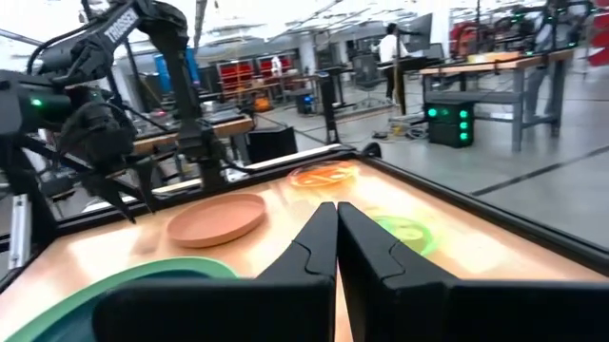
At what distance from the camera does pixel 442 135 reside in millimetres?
3406

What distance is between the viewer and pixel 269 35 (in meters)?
4.874

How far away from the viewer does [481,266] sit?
1.137 feet

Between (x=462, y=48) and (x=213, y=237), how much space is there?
4.029 m

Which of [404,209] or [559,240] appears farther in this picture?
[404,209]

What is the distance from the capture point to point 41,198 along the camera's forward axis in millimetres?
657

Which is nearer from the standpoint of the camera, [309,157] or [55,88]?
[55,88]

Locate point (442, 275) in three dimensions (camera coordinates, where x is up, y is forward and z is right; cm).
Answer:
(-2.0, 5.9, 2.7)

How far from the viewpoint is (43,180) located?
39.2cm

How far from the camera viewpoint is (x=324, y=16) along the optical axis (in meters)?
4.941

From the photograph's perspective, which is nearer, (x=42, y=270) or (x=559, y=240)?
(x=559, y=240)

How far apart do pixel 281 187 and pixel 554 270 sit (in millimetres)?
517

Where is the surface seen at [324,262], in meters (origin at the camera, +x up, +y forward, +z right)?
(-0.019, 0.064, 0.004)

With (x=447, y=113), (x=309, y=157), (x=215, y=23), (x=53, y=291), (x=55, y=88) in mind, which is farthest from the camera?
(x=215, y=23)

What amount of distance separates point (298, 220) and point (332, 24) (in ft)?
16.758

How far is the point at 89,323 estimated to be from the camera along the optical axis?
35.0cm

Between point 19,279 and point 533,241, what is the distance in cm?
79.7

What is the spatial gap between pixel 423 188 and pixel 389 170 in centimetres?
11.6

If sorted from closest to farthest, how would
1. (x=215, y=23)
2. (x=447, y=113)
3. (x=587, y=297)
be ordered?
(x=587, y=297)
(x=447, y=113)
(x=215, y=23)

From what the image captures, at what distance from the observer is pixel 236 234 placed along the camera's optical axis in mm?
522

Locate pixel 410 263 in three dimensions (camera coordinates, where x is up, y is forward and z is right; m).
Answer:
(-0.020, 0.064, 0.022)

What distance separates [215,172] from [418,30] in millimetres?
3756

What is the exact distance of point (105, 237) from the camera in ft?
2.058
